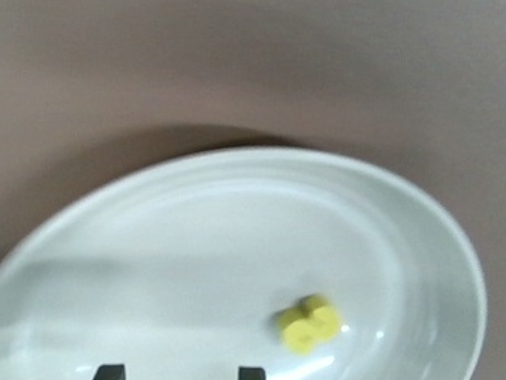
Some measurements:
If you stretched a string from the beige plate at (116, 279) straight to the yellow letter at (310, 322), how long would it be? I need it in cm. Answer in a sentence. The beige plate at (116, 279) and the yellow letter at (310, 322) sit about 7.9 centimeters from each other.
How wide is the yellow letter at (310, 322), for grasping purposes? I need it in cm. Tell me briefly. The yellow letter at (310, 322) measures 2.5 centimeters across.
